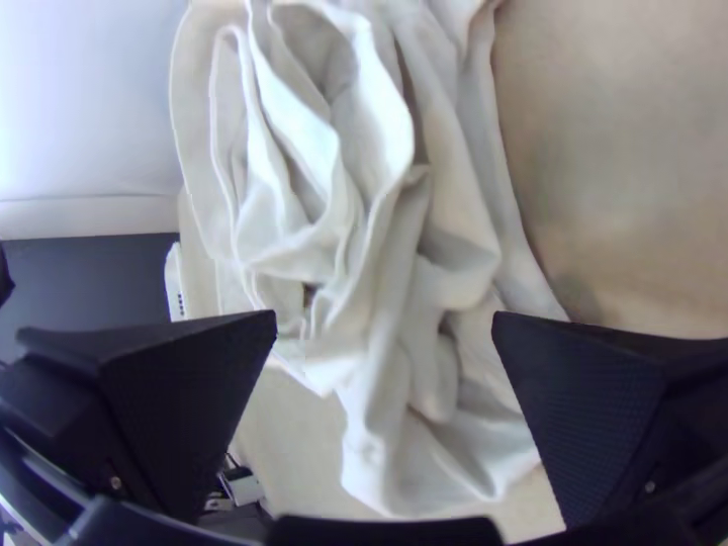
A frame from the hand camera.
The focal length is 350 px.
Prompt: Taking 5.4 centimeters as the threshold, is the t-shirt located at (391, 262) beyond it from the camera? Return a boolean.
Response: True

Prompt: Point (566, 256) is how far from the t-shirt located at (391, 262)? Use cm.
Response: 6.8 centimeters.

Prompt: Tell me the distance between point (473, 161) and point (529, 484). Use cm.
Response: 16.1 centimeters.

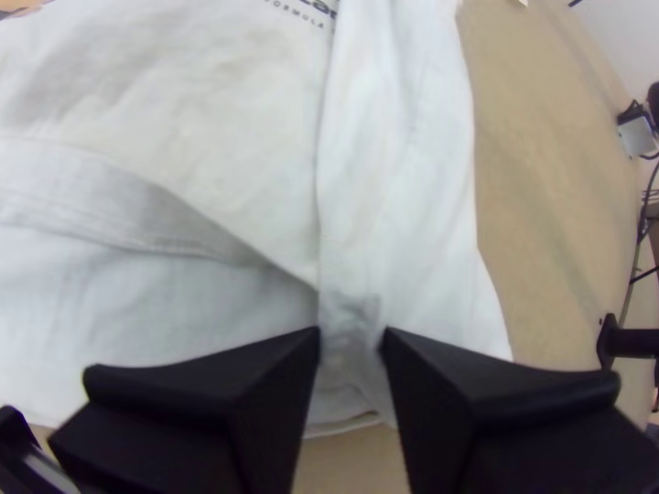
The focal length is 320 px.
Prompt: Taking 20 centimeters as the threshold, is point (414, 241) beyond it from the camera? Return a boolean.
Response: False

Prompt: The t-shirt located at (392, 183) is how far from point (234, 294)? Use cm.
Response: 8.1 centimeters.

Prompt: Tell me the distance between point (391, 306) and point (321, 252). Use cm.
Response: 3.5 centimeters.

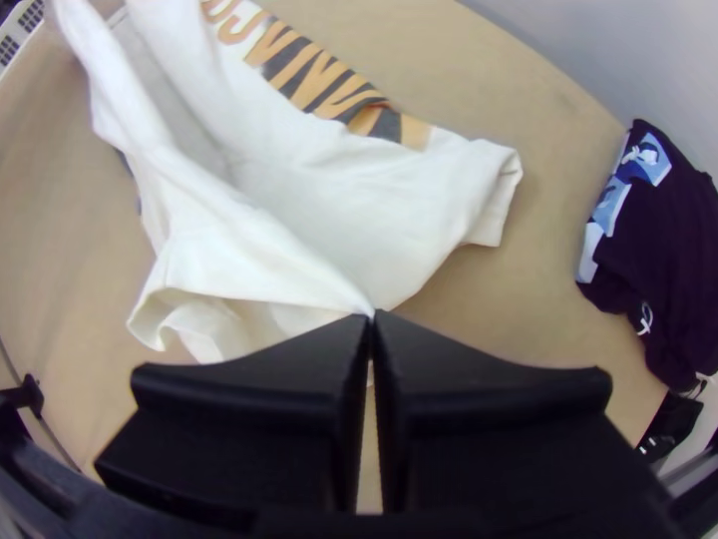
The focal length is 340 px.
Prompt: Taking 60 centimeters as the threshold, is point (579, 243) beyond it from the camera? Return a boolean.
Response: False

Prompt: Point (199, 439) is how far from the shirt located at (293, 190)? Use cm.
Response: 22.9 centimeters.

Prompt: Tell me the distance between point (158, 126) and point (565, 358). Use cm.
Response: 38.6 centimeters.

